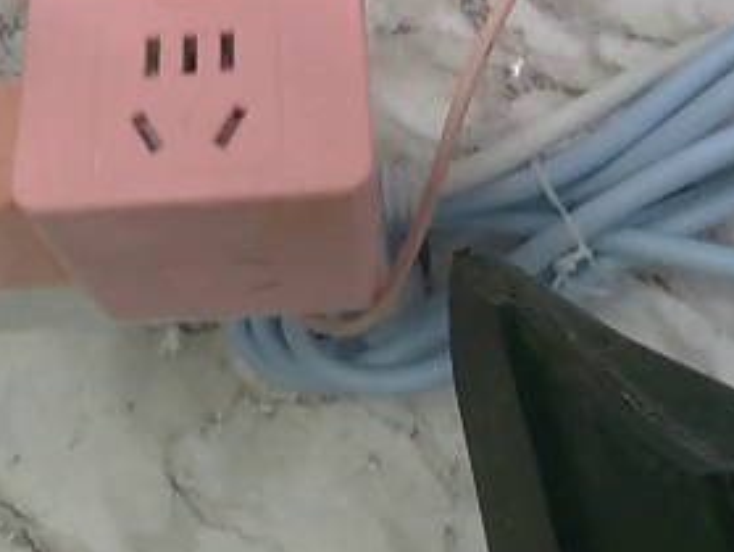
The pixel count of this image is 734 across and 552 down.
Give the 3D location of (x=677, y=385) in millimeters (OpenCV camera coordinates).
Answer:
(28, 10, 100)

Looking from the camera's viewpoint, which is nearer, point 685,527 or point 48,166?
point 685,527

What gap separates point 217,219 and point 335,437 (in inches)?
5.20

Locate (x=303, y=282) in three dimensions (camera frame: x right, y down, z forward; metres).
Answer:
(-0.012, 0.001, 0.188)

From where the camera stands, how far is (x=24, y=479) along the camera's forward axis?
313 mm

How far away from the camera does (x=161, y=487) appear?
29.8cm

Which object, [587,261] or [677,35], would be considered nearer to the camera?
[587,261]

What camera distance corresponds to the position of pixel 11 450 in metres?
0.315

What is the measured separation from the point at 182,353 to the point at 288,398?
3.5 centimetres

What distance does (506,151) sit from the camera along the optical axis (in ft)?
0.856

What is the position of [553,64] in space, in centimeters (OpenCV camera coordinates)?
(4.8, -5.5, 27.1)

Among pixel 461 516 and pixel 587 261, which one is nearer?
pixel 587 261

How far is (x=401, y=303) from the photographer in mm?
262

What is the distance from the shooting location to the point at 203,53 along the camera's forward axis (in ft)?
0.546

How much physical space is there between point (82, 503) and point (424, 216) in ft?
0.492

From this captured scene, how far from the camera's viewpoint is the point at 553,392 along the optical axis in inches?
4.18

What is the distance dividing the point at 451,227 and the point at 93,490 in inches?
5.31

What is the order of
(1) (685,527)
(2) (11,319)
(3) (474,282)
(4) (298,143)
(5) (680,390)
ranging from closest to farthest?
(1) (685,527) → (5) (680,390) → (3) (474,282) → (4) (298,143) → (2) (11,319)

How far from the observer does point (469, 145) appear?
0.277 metres

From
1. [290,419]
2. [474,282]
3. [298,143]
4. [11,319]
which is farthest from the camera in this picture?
[290,419]

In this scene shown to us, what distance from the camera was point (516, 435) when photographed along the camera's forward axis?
12.1 cm

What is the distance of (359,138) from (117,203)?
1.54 inches
